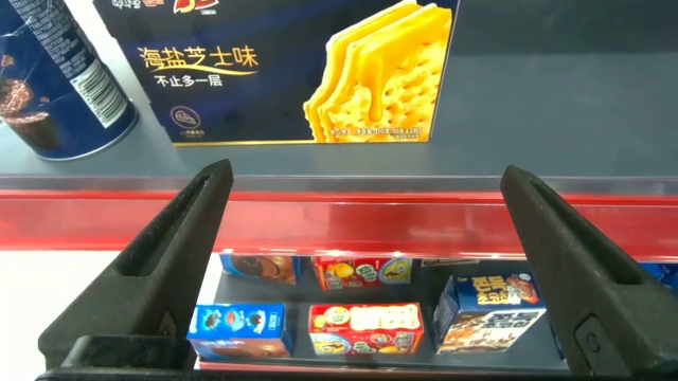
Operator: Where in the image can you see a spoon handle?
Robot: I can't see the spoon handle here.
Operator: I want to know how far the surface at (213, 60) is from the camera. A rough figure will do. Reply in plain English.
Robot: It's 177mm away.
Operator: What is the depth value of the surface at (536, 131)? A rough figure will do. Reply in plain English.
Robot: Roughly 216mm from the viewpoint.
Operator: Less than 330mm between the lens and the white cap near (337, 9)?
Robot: There isn't a white cap in this view.
